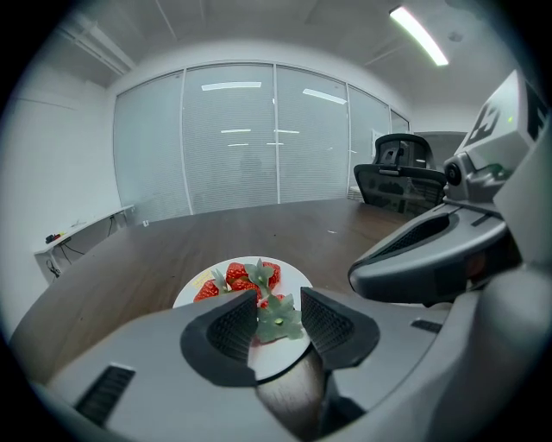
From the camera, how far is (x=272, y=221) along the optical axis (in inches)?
14.96

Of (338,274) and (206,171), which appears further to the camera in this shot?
(206,171)

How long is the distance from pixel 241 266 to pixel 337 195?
75.76 inches

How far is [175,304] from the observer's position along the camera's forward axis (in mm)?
106

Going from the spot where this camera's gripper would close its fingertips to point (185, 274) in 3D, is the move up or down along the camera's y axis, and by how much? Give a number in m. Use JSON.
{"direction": "down", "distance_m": 0.030}

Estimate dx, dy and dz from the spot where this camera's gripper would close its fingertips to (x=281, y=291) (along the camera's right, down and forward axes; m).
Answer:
(-0.003, 0.027, 0.029)

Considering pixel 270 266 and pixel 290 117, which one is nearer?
pixel 270 266

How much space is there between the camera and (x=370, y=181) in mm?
590

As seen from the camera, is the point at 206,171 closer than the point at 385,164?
No

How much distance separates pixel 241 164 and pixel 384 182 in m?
1.336

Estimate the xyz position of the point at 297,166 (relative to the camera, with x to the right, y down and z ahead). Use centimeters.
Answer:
(25.0, -67.8, 151.4)

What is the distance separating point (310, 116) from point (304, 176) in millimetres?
776

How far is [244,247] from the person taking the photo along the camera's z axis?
0.816ft

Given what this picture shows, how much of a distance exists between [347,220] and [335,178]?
1.554 meters

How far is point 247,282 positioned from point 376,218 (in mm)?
459

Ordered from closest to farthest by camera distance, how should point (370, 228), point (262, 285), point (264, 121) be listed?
1. point (262, 285)
2. point (370, 228)
3. point (264, 121)

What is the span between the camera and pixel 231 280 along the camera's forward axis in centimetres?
13.0

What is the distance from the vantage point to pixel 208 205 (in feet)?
4.698

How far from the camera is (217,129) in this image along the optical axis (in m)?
1.177

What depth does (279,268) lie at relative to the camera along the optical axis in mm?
156

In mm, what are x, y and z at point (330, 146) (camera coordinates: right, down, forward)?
(706, -998, 1517)

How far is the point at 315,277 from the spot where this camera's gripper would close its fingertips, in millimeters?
77

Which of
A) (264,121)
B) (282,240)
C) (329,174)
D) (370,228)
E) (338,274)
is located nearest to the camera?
(338,274)

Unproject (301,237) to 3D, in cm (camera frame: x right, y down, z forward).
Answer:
(5.2, 3.6, 28.0)

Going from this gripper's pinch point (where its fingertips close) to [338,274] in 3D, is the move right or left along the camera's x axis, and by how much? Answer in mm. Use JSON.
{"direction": "right", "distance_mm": 80}

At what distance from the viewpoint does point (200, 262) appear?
0.201m

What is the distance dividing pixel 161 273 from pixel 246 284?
0.557 ft
